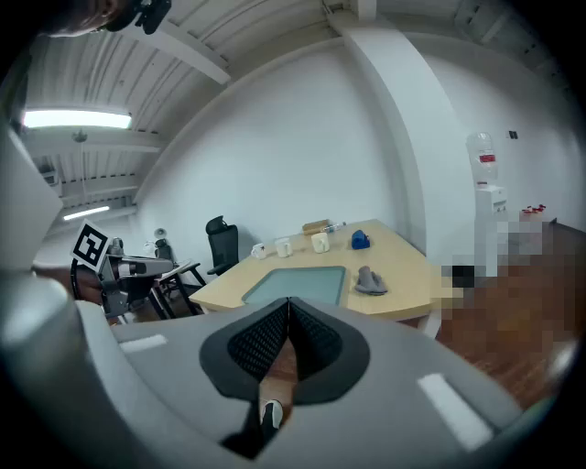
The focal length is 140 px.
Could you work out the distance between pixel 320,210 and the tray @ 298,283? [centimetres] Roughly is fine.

89

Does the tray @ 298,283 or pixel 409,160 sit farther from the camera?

pixel 409,160

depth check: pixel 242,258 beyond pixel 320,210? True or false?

True

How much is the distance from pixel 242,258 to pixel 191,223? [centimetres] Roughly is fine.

107

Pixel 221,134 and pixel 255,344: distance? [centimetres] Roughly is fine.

197

